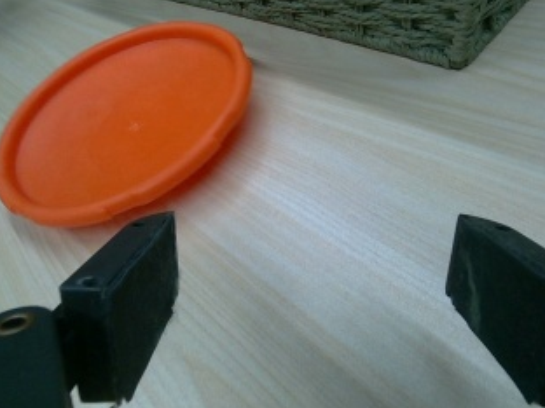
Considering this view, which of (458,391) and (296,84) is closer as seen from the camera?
(458,391)

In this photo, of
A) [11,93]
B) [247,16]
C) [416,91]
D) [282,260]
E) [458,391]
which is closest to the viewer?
[458,391]

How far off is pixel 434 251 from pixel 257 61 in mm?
163

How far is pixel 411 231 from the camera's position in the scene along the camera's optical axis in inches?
5.69

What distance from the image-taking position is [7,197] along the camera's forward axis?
187 millimetres

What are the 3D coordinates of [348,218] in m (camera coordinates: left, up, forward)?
(-0.031, -0.006, 0.155)

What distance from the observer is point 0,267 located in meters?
0.187

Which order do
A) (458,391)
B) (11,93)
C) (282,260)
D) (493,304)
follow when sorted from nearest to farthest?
(493,304) < (458,391) < (282,260) < (11,93)

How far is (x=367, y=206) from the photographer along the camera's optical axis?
0.512ft

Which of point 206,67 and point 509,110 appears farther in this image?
point 206,67

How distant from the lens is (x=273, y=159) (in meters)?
0.185

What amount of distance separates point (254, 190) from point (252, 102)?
66 millimetres

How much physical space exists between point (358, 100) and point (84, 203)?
141 millimetres

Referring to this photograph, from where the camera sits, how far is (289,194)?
170 mm

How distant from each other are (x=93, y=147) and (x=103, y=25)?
179mm

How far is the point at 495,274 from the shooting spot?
78mm

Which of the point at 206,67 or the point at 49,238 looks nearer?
the point at 49,238

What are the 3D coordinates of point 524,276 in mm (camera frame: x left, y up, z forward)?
(-47, -14, 70)

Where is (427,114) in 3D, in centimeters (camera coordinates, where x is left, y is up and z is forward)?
(-7.3, 4.2, 17.8)

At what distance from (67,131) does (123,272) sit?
0.625 feet

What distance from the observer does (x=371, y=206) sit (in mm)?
156

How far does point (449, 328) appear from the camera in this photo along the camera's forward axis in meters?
0.121
